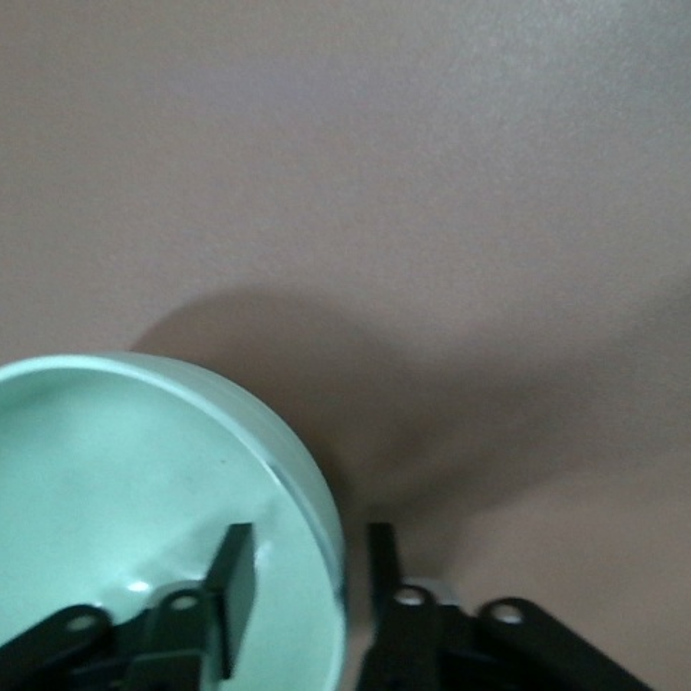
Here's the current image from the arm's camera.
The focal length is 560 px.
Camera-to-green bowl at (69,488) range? 0.179 m
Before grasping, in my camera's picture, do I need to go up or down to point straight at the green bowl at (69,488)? up
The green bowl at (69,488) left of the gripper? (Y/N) Y
